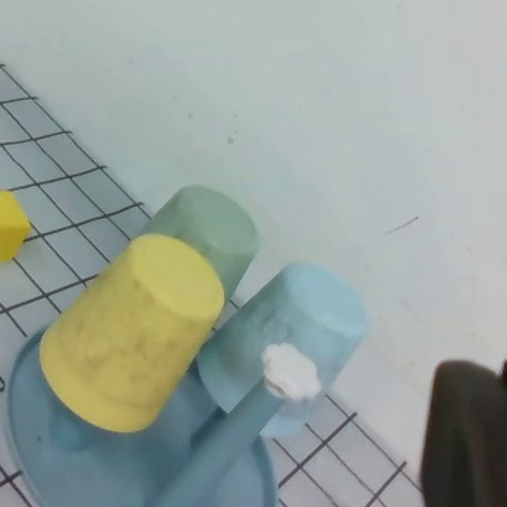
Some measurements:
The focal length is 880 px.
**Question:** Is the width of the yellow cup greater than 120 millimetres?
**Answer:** No.

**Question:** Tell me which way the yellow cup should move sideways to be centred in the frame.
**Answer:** right

